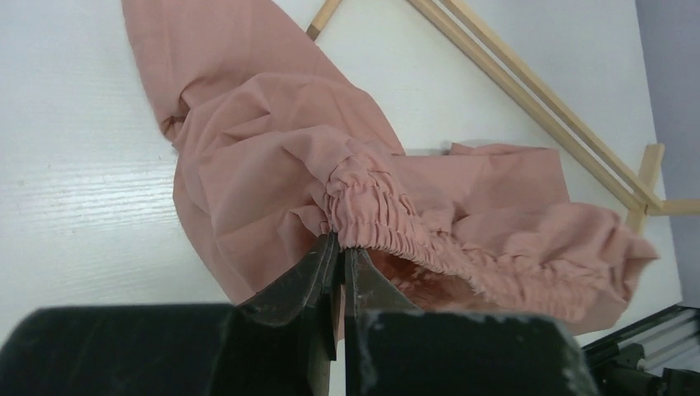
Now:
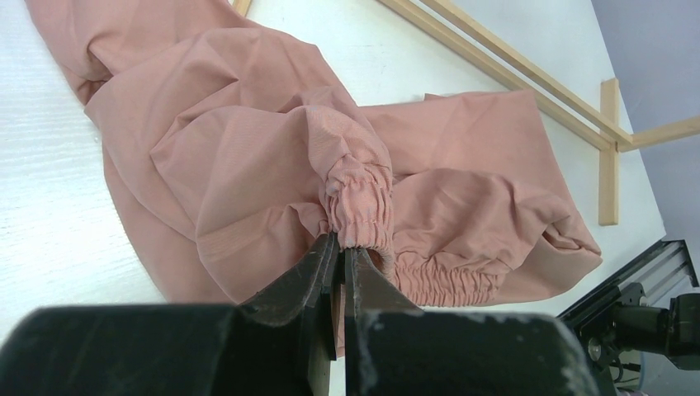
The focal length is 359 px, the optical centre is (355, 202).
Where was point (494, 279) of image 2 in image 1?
hidden
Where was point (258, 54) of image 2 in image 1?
[306, 96]
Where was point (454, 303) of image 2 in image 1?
hidden
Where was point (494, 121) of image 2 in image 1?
[515, 175]
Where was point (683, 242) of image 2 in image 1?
[698, 310]
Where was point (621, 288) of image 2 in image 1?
[621, 347]
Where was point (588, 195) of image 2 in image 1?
hidden
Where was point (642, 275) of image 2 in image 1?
[647, 338]
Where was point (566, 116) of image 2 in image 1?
[597, 171]
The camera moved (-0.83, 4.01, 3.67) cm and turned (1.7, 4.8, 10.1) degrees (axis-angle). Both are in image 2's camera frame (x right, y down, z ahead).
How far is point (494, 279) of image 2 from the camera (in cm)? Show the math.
Same point in image 1: hidden, so can't triangulate
Depth by eye ≈ 29.3 cm
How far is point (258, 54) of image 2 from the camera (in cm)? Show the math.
Same point in image 1: (306, 96)
Lens distortion: small
With the camera's turn undone = (306, 96) rotated by (-1.7, -4.8, -10.1) degrees = (258, 119)
Shift in y = 119 - 54 = 65 px
Pixels from centre = 119 - 202 = -83 px
Depth = (focal length × move down - pixels from centre × move ahead) / shift = (359 × 4.01 - (-83) × 3.67) / 65 = (1439.59 - (-304.61)) / 65 = 1744.2 / 65 = 26.8 cm
